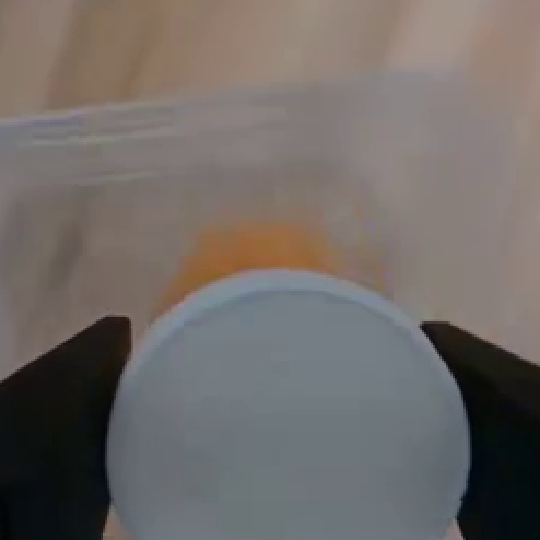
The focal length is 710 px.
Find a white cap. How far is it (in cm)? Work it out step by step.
Location: (289, 440)
Endpoints: (108, 444), (468, 444)
Apparent size = 468 − 108 = 360 px
Real size ≈ 4.3 cm
Depth = focal length × real size / apparent size = 710 × 4.3 / 360 = 8.5 cm
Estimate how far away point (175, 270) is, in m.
0.214
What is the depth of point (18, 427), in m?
0.070
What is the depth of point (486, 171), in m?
0.213
